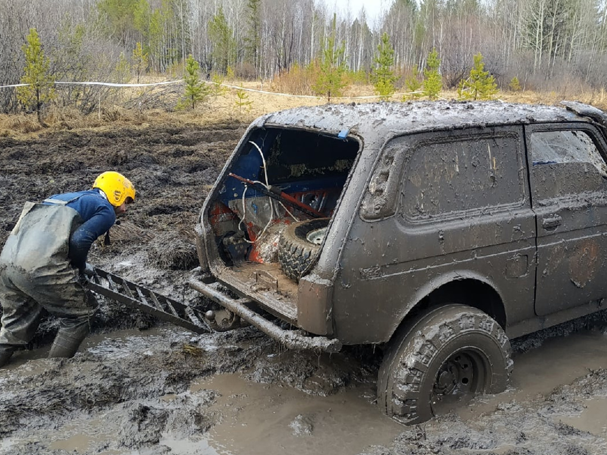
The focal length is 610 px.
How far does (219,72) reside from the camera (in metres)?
45.3

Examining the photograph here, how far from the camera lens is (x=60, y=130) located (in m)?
17.3

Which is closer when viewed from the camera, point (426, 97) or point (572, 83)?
point (426, 97)

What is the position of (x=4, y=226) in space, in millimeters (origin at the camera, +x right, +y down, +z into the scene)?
(-3876, -20, 8125)

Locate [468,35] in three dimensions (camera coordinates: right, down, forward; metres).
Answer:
(14.34, -16.77, 52.40)

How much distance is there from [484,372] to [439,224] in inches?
40.9

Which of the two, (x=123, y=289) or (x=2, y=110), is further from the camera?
(x=2, y=110)

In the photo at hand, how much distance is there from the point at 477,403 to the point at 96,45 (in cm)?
2360

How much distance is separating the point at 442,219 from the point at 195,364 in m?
2.12

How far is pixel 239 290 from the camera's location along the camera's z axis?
4245 millimetres

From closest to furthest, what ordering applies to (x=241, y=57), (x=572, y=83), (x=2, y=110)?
(x=2, y=110) → (x=572, y=83) → (x=241, y=57)

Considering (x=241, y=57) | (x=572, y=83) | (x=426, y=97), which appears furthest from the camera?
(x=241, y=57)

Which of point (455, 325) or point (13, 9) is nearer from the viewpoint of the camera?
point (455, 325)

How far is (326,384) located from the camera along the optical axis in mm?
4199

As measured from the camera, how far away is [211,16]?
52.6m

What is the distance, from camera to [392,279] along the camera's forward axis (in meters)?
3.46

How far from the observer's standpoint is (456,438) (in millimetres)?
3431

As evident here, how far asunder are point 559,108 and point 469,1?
71772 mm

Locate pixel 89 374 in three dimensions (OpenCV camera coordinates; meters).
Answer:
(-1.47, 1.02, 4.29)

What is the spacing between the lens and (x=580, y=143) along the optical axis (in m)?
4.41

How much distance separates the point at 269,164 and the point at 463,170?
5.85 ft

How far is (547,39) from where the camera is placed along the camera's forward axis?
47698 millimetres

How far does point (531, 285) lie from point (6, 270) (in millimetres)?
3713
